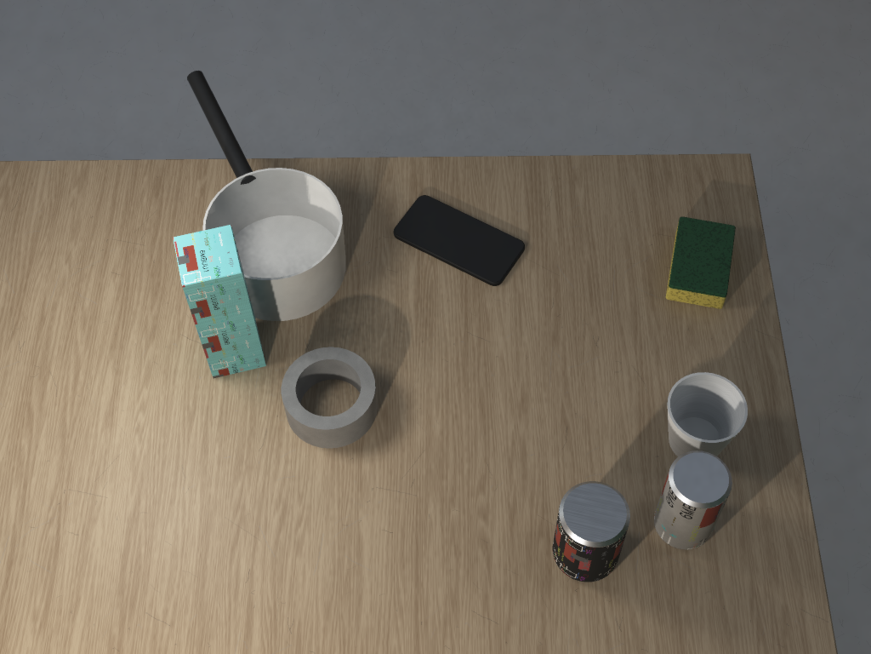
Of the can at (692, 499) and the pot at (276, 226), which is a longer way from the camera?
The pot

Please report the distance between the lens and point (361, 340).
1.53 m

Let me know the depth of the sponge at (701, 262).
1.54 m

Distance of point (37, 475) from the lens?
1.44 m

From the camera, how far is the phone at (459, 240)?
1.60 m

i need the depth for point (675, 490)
1.29 m

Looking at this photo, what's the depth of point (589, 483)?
1.30 m

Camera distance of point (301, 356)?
1.46 m

